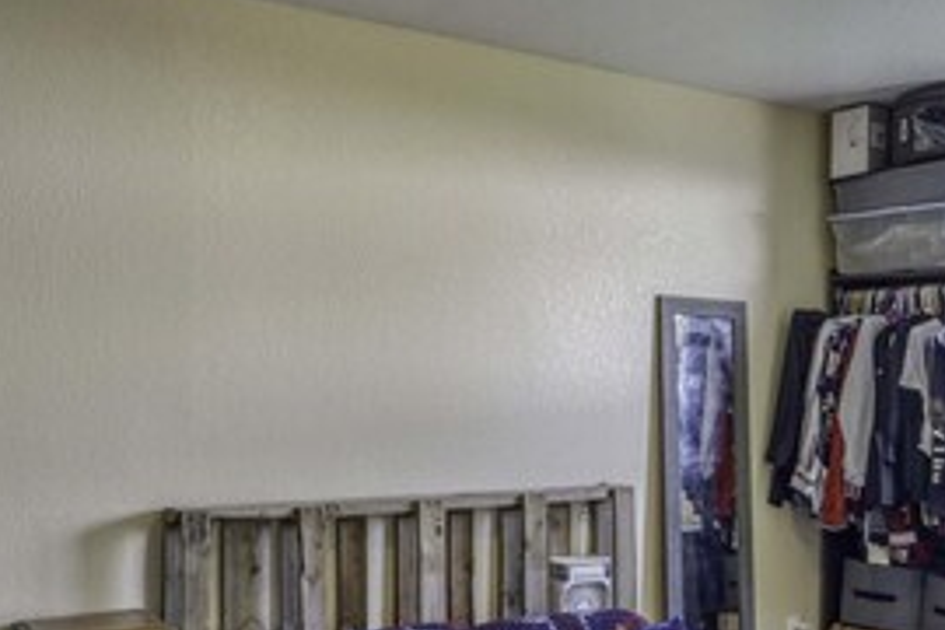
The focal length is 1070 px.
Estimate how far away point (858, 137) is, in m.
4.023
